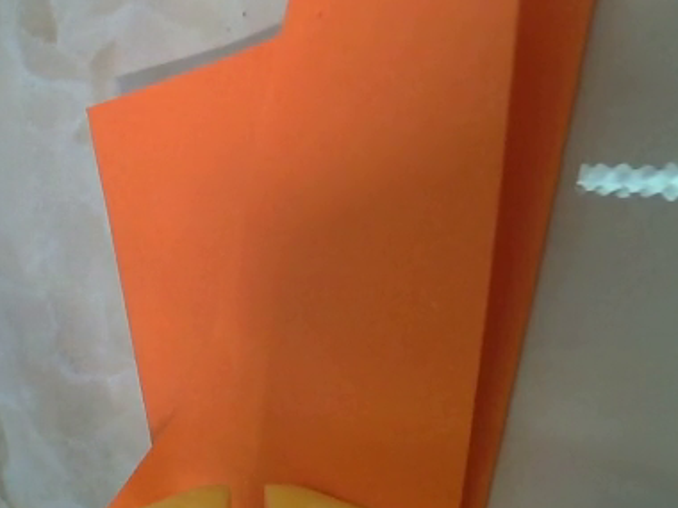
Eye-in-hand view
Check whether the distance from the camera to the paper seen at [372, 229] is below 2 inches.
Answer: nope
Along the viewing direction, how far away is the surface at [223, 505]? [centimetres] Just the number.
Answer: 8.2
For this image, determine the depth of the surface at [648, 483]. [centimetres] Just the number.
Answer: 6.4
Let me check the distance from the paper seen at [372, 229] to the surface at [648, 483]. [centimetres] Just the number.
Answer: 3.4
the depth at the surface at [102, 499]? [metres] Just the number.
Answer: 0.127
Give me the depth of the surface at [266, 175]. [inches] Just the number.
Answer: 3.3
